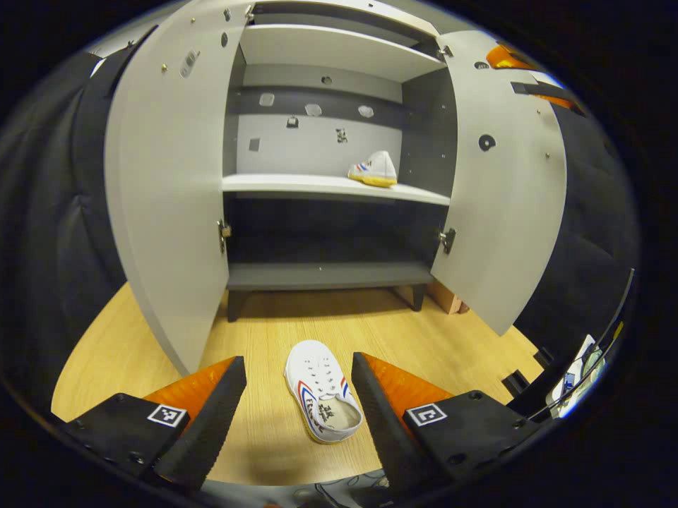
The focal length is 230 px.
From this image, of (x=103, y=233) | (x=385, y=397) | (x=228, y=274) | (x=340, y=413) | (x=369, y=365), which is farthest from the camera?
(x=103, y=233)

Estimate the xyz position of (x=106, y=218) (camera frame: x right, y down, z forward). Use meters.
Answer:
(-0.942, -0.179, 0.549)

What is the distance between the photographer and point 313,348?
37.1cm

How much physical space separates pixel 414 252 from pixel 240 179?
0.515m

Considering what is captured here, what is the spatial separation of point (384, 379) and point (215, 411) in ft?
0.292

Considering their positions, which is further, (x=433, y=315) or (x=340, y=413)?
(x=433, y=315)

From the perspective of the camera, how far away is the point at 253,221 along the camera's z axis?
0.606m

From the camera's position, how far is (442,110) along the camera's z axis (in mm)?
448

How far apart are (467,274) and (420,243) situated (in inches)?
7.92

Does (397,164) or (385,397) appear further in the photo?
(397,164)

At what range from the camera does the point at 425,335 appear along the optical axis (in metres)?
0.502

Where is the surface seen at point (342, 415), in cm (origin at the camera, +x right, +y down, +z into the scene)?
(2.0, 25.7, 24.2)

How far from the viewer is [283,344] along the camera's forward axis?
40.1 centimetres

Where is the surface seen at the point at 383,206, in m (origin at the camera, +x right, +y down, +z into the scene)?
(0.156, -0.181, 0.742)

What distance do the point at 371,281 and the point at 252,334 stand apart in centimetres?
27.8

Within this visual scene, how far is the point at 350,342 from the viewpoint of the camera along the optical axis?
1.457 ft

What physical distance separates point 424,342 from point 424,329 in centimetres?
5.0

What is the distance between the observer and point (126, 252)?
0.100 m

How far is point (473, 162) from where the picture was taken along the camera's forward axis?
15.90 inches

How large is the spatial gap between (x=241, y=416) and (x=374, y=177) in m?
0.527

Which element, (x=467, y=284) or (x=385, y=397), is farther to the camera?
(x=467, y=284)

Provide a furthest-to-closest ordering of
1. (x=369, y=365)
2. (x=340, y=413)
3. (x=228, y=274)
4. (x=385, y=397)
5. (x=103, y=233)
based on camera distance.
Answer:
(x=103, y=233), (x=228, y=274), (x=340, y=413), (x=369, y=365), (x=385, y=397)

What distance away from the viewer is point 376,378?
0.108m
